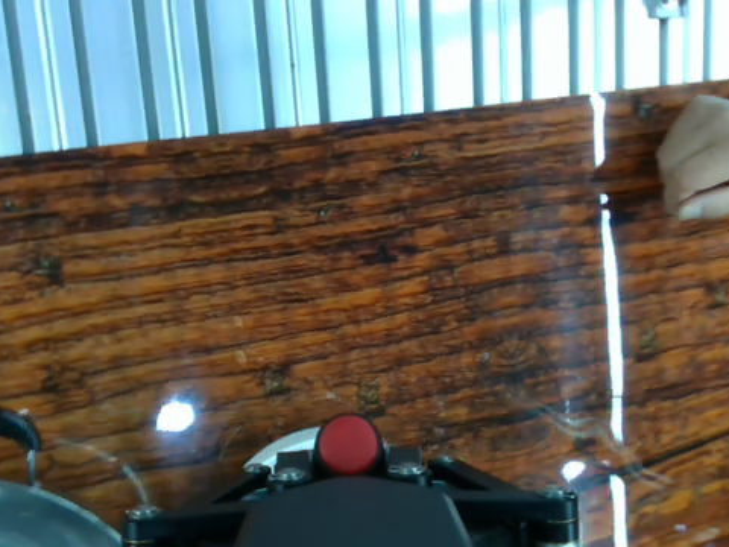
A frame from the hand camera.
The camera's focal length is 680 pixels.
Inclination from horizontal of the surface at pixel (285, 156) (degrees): 0°
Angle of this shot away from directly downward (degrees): 17°
